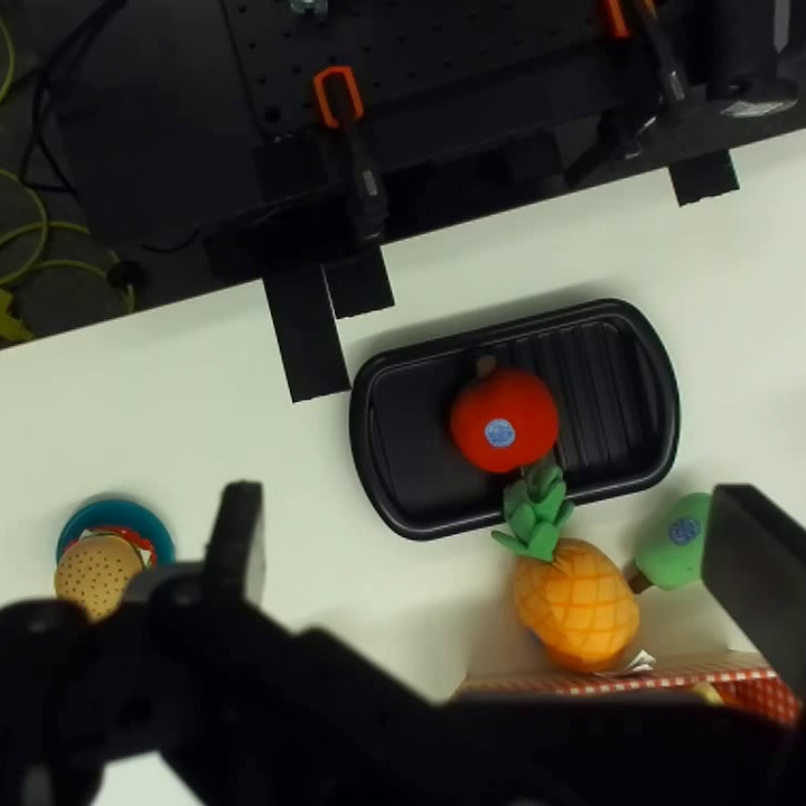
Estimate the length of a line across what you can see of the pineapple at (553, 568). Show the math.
Real size ≈ 14.7 cm
Edge pixels: (507, 489), (611, 665)
Apparent size = sqrt((611 - 507)^2 + (665 - 489)^2) = 204 px
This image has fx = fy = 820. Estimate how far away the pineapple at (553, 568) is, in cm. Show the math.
Depth = focal length * real size / apparent size = 820 * 14.7 / 204 = 59.1 cm
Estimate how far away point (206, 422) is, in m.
0.67
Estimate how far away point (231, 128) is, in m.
0.58
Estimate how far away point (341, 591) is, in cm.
68.2
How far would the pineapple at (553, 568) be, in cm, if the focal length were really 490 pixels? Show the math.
Depth = focal length * real size / apparent size = 490 * 14.7 / 204 = 35.3 cm
